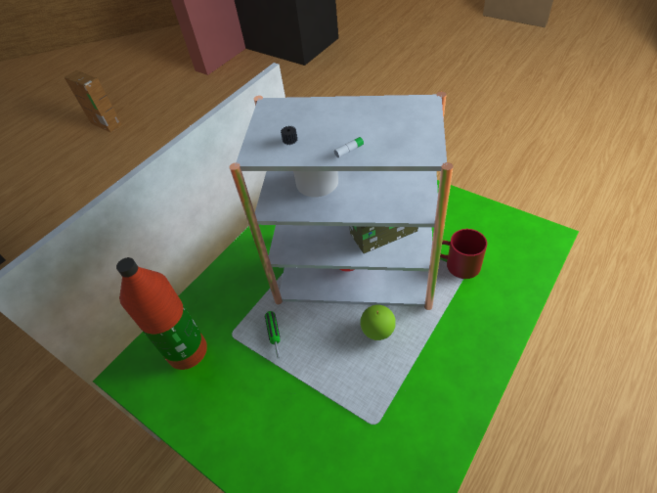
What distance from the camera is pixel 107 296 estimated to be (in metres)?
1.163

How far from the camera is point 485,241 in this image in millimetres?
1015

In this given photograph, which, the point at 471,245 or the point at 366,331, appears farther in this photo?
the point at 471,245

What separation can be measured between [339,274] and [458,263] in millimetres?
270

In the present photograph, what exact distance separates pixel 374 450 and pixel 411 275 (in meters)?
0.392

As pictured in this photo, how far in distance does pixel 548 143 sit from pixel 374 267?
189.3 cm

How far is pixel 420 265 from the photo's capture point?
0.919 metres

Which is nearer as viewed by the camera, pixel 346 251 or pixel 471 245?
pixel 346 251

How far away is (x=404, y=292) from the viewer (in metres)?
1.038

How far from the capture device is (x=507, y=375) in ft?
2.982

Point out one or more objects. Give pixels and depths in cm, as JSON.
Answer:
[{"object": "mug", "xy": [466, 246], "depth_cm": 108.2}, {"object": "gear", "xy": [288, 135], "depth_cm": 76.5}, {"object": "battery", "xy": [348, 147], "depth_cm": 74.1}, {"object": "screwdriver", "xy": [273, 330], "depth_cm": 99.6}]

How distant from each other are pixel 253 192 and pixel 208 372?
0.675 meters

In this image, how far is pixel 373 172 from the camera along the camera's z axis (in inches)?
35.86

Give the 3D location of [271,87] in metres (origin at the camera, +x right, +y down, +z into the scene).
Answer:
(-0.167, -0.466, 1.360)

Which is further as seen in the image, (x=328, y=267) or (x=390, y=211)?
(x=328, y=267)

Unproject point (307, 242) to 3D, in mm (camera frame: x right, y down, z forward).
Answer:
(-44, -9, 987)

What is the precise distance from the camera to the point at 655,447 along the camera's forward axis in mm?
1443

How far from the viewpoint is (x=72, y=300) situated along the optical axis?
3.554 feet
